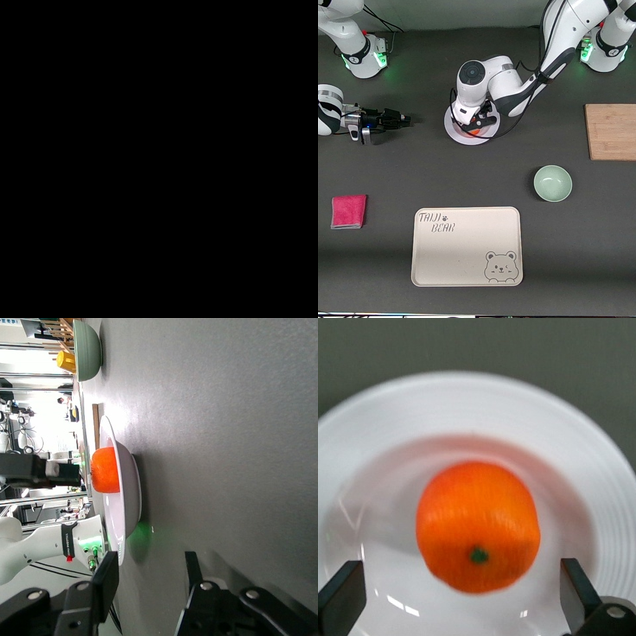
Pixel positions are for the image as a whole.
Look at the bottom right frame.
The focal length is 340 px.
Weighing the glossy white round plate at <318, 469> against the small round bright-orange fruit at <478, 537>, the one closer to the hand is the small round bright-orange fruit.
